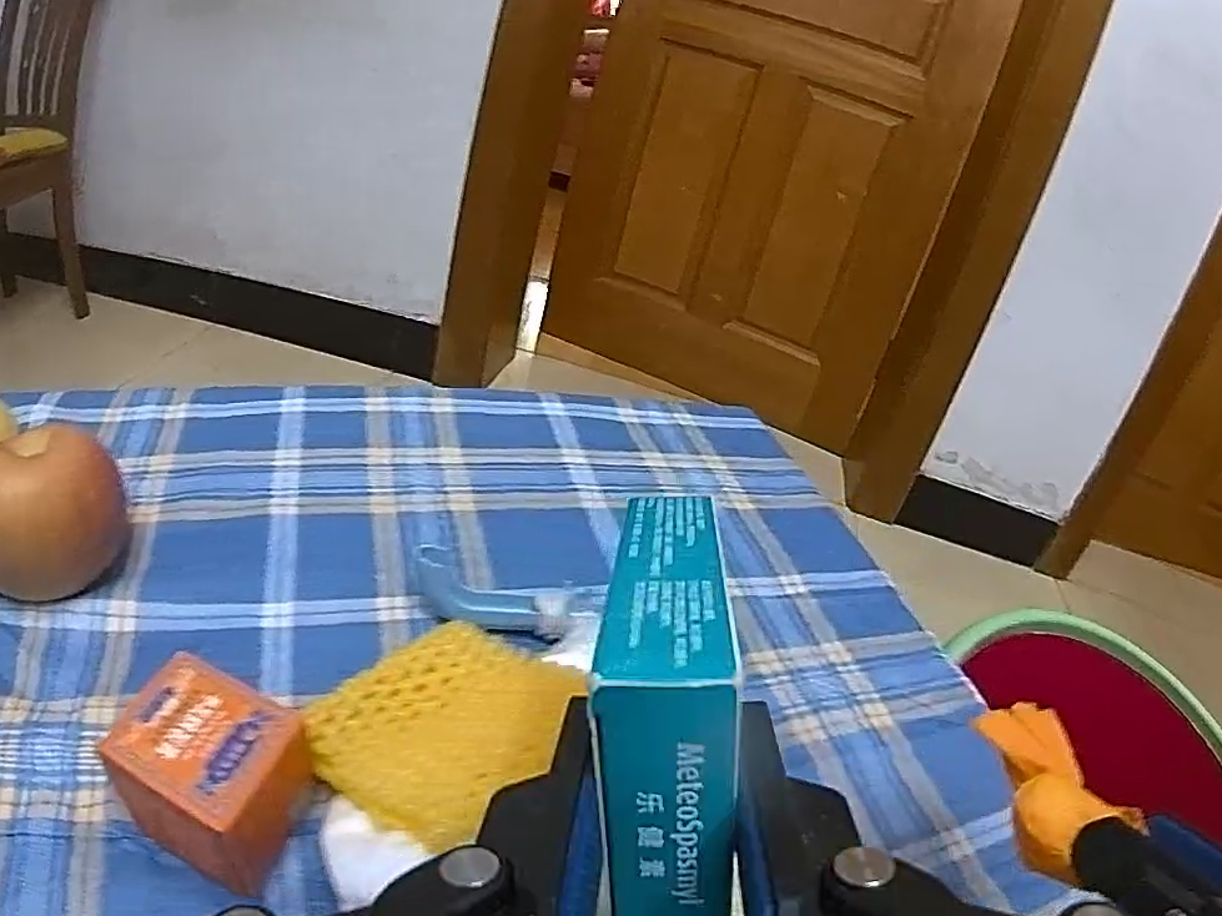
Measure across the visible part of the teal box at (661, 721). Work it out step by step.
Actual span: about 1.9 cm
Edge pixels: (593, 721), (739, 721)
Span in the image = 739 - 593 = 146 px
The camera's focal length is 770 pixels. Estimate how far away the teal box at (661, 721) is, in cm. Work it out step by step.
Distance from the camera = focal length * actual span / span in the image = 770 * 1.9 / 146 = 10.0 cm
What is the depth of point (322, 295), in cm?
143.7
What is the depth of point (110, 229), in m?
1.355
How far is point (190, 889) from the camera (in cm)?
17.3
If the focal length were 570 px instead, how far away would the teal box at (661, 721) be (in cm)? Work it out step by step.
Distance from the camera = focal length * actual span / span in the image = 570 * 1.9 / 146 = 7.4 cm
